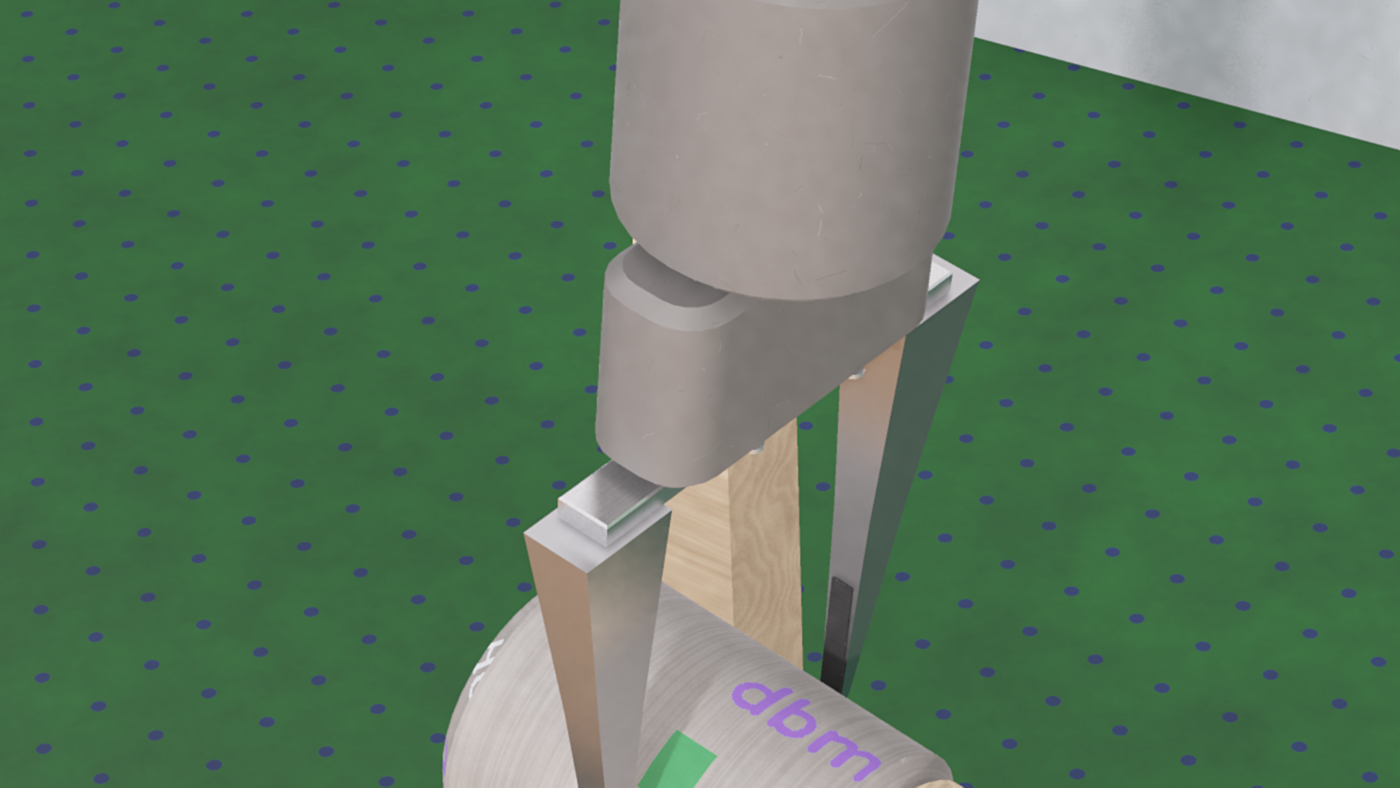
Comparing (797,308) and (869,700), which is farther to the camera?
(869,700)

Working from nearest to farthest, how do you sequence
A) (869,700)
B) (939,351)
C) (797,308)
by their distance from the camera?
1. (797,308)
2. (939,351)
3. (869,700)

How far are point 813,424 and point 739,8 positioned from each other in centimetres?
205.3

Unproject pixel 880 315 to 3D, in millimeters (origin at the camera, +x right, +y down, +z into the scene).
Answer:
(39, -17, 880)

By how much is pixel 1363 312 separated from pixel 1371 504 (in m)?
0.22

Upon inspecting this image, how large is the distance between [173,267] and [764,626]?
1179mm

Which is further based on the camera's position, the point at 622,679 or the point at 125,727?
the point at 125,727

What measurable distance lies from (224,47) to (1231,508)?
37.97 inches

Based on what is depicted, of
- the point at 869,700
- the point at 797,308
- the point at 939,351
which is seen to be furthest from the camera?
the point at 869,700

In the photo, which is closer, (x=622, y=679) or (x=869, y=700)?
(x=622, y=679)

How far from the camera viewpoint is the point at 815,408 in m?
2.85

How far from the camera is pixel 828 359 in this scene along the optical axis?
2.858ft

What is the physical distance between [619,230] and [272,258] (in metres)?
0.26

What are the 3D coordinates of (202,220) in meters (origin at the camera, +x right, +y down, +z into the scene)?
(-0.370, -0.129, 3.063)

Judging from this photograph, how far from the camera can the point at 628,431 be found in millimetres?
850

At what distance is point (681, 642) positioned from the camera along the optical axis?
962 mm

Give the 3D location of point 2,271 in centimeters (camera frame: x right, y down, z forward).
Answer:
(-51.2, -9.0, 301.7)

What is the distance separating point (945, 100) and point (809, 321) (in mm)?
67

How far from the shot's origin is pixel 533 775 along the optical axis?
0.95 m

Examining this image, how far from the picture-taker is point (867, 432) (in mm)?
934

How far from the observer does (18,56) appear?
3262mm

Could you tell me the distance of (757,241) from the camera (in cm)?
81.6

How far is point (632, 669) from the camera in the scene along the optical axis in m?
0.89
